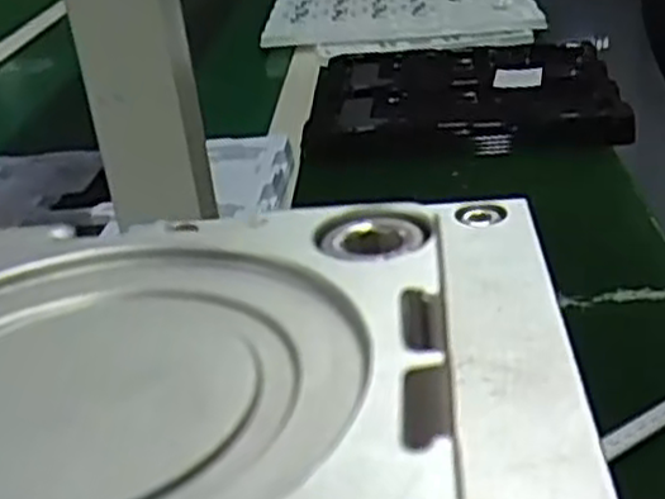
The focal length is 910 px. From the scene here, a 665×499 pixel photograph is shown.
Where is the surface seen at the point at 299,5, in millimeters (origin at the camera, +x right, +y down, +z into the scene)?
(-46, -357, 1341)

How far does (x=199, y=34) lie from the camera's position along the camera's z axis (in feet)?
9.295

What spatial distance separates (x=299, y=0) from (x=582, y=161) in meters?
0.679

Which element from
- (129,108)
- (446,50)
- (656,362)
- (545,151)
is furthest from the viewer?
(446,50)

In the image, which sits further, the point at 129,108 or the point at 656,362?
the point at 656,362

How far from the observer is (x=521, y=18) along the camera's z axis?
1.162 m

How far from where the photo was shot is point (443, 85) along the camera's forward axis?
0.980 meters

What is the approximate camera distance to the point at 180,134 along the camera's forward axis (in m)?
0.439

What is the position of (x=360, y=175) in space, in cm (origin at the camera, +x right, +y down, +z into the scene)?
(2.6, -6.7, 82.5)

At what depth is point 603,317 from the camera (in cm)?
59.5

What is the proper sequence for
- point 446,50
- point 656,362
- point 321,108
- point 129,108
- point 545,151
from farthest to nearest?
point 446,50
point 321,108
point 545,151
point 656,362
point 129,108

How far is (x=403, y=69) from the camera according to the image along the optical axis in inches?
40.21

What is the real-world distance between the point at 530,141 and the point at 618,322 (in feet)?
0.940

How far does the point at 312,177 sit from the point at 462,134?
0.486ft

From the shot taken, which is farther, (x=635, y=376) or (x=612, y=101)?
(x=612, y=101)

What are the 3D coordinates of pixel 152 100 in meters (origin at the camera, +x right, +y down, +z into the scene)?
(-0.081, -0.068, 0.430)

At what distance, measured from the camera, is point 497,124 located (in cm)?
84.2

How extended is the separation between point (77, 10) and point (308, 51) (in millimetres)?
784

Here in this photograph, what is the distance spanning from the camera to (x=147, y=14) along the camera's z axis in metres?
0.414

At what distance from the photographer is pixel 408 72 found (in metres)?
1.008

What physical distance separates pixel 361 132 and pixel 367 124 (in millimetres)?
15

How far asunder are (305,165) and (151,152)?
0.415m

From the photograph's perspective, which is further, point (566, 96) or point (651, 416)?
point (566, 96)
